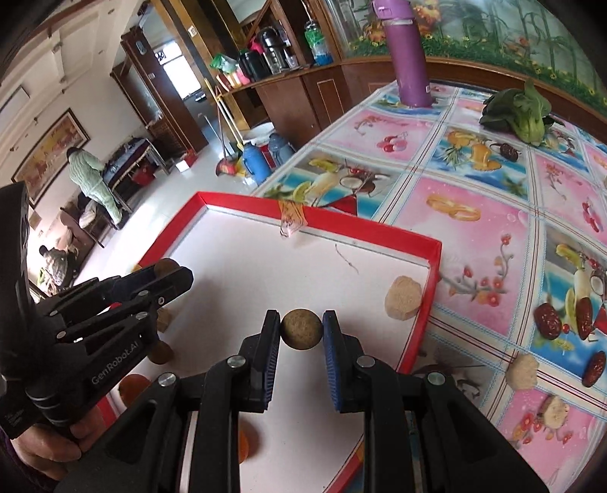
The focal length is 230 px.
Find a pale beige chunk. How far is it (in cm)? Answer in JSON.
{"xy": [402, 297], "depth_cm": 13.5}
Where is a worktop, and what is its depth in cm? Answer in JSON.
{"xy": [473, 212], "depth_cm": 16.6}
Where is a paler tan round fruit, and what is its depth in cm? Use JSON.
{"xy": [302, 328], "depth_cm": 11.3}
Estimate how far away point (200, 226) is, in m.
0.26
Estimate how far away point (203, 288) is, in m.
0.20
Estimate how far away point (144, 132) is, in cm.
348.2
